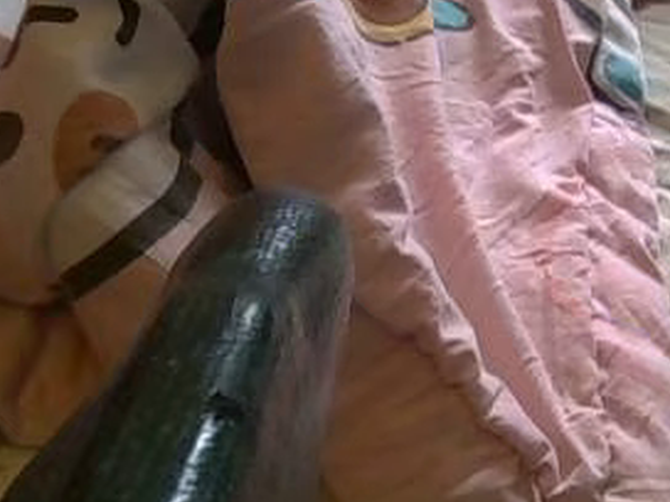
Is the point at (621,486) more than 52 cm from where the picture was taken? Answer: no
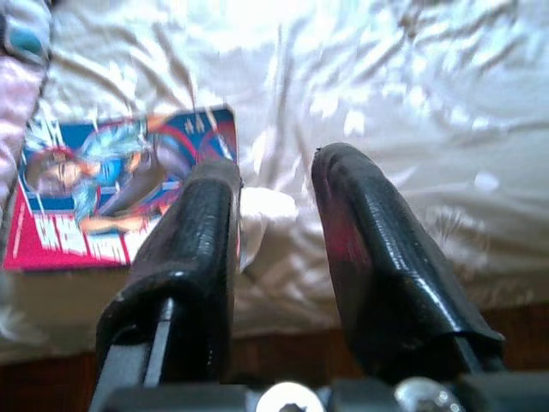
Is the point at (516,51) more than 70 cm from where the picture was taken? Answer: no
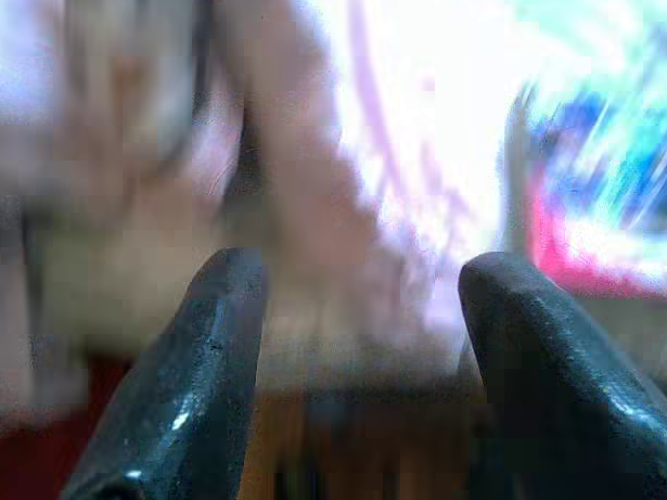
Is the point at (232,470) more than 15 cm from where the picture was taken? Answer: no
